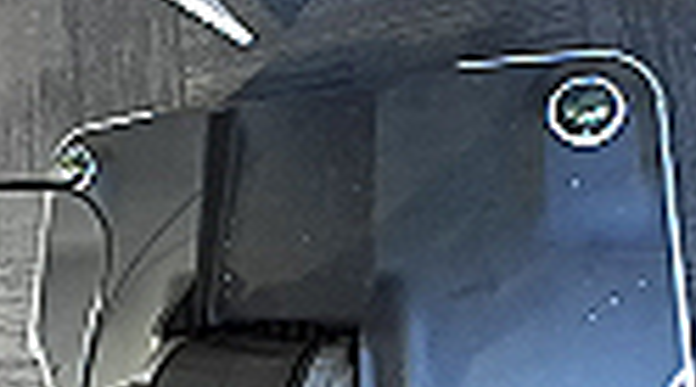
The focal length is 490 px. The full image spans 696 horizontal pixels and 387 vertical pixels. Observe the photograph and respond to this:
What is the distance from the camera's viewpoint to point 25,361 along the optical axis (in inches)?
37.22

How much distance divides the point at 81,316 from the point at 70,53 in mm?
630

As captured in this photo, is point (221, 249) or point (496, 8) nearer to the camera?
point (221, 249)

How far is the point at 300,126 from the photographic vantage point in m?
0.542

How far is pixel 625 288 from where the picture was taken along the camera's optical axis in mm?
366

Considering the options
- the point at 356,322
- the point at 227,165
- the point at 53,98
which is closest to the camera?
the point at 356,322

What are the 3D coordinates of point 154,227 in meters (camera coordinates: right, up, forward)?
(-0.213, -0.037, 0.532)

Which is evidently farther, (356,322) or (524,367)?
(356,322)

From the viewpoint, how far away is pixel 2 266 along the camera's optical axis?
3.228 ft

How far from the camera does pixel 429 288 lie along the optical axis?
0.416 m

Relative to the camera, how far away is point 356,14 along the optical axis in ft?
2.513

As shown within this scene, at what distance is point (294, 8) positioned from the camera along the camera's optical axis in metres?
0.802

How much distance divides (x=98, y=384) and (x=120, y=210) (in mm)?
192

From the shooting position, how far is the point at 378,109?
1.552 feet

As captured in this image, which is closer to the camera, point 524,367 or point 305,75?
point 524,367

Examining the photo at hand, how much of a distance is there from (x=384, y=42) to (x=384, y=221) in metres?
0.398

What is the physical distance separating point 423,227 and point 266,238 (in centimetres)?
17.5

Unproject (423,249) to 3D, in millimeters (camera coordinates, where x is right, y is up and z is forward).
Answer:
(65, -49, 425)

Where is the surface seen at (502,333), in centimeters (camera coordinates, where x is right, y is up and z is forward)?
(12.3, -11.3, 39.0)

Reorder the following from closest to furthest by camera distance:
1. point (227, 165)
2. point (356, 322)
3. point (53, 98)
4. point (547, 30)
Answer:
1. point (356, 322)
2. point (227, 165)
3. point (547, 30)
4. point (53, 98)

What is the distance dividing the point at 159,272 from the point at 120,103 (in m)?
0.511

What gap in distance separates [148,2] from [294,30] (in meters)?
0.307

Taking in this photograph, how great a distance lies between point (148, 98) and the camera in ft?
2.906
